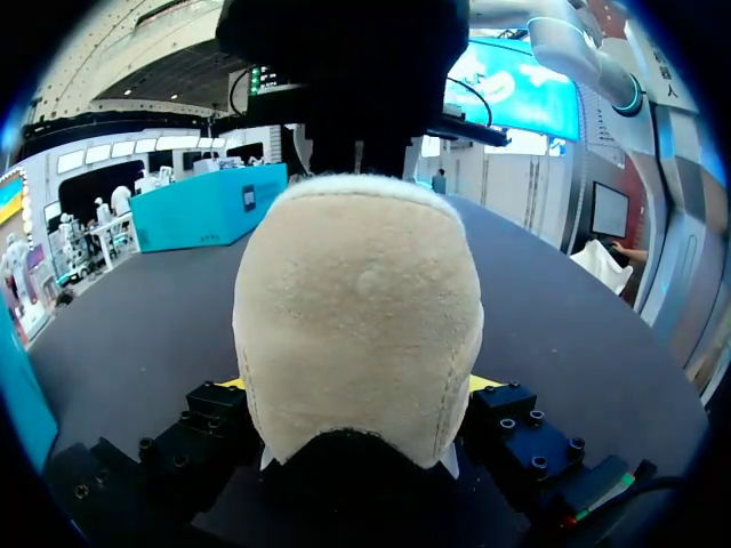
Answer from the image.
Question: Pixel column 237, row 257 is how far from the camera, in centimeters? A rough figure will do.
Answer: 34

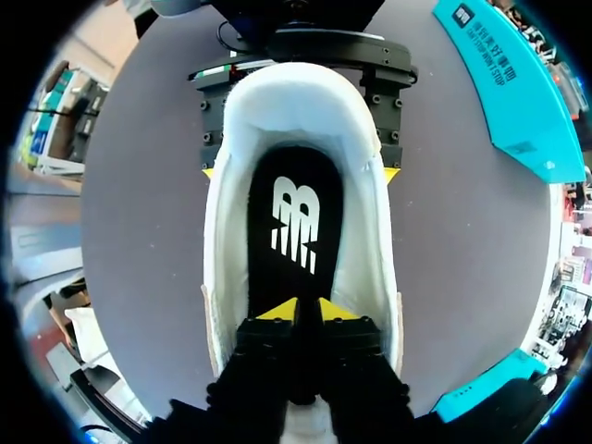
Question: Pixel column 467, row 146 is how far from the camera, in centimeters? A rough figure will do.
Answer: 16

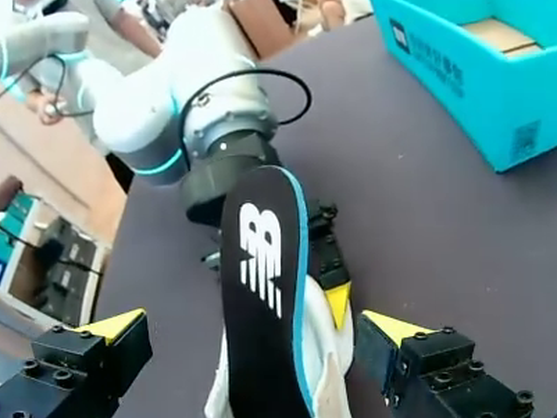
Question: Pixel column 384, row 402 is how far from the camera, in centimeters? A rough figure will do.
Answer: 20

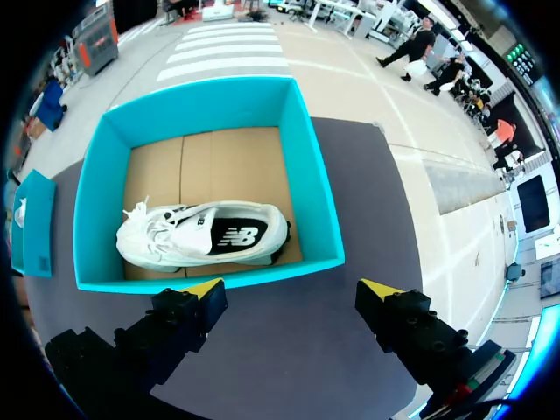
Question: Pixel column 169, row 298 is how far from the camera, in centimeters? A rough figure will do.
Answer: 7

